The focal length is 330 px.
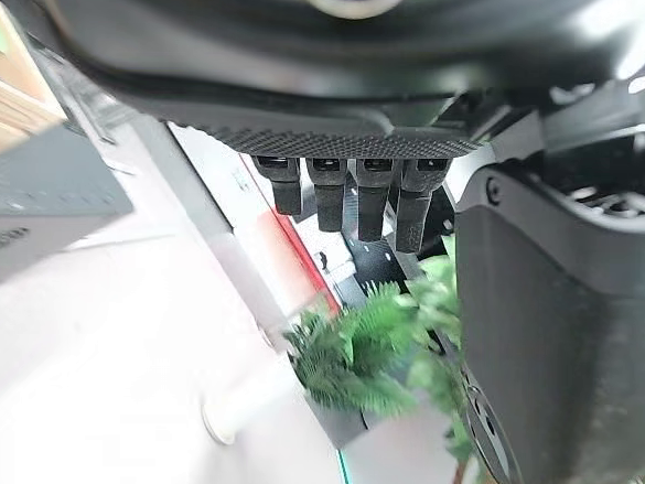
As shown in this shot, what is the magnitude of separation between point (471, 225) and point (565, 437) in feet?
0.168

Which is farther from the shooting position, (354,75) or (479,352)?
(479,352)

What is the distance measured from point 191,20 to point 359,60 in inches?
0.97

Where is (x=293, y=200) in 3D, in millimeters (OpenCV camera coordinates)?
(-12, -18, 143)

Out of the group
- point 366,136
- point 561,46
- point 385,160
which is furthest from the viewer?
point 385,160

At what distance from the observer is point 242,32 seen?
51 mm

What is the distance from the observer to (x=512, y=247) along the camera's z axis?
0.068 meters

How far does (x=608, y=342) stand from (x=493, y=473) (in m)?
0.079

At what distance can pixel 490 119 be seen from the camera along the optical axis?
2.36 inches

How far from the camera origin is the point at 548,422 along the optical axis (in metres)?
0.070

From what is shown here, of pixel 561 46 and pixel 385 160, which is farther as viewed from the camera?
pixel 385 160

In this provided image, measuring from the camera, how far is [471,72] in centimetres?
5.1

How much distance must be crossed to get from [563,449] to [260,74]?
0.316ft

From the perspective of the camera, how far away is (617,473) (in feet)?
0.224

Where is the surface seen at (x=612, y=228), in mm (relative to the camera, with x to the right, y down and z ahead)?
(45, -2, 49)

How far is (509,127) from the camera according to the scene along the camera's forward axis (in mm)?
61

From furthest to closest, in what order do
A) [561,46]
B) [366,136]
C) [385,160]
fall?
[385,160], [366,136], [561,46]

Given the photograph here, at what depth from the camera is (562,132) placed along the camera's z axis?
5.6cm

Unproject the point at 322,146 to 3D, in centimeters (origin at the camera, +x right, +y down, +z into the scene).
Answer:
(0.0, -2.4, 8.4)

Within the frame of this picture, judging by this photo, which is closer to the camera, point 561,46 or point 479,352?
point 561,46

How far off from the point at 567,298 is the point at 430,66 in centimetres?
4.6

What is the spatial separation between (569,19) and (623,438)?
0.078 meters

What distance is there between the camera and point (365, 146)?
7.7cm
